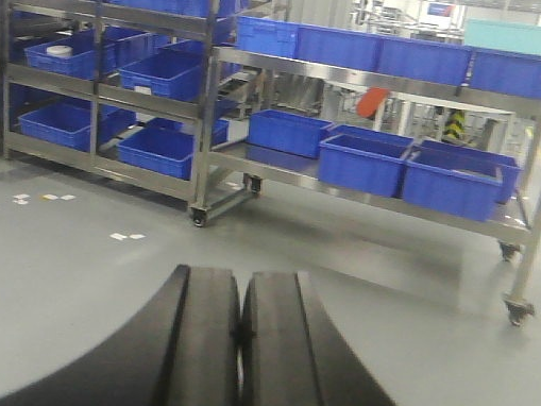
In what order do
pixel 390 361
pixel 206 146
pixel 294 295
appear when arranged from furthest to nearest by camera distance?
1. pixel 206 146
2. pixel 390 361
3. pixel 294 295

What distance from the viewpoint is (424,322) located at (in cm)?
201.5

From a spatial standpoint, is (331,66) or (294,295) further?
(331,66)

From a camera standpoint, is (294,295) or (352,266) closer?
(294,295)

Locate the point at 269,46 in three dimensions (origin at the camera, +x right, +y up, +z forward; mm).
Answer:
(-4, 645, 2151)

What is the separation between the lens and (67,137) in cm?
270.7

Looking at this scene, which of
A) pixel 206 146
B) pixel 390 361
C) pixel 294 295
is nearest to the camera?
pixel 294 295

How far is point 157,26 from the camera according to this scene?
92.42 inches

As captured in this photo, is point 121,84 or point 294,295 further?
point 121,84

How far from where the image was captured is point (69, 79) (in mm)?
2579

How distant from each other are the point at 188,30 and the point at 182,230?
92.0cm

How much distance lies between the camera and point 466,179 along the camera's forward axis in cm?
197.0

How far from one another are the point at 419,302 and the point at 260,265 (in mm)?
657

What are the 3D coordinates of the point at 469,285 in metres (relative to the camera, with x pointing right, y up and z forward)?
(0.834, -0.345, 2.329)

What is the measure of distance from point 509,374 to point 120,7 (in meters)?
2.130

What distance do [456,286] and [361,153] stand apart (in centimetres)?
72.6

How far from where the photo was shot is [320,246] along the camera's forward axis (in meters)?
2.553

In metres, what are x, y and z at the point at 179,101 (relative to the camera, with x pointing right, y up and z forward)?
(-0.418, 0.466, 2.380)

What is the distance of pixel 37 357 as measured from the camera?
1.509 m

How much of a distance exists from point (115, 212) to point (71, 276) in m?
0.670

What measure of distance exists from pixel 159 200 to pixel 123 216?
10.91 inches

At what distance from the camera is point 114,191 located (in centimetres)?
278.2

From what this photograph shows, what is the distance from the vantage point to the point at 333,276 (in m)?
2.273
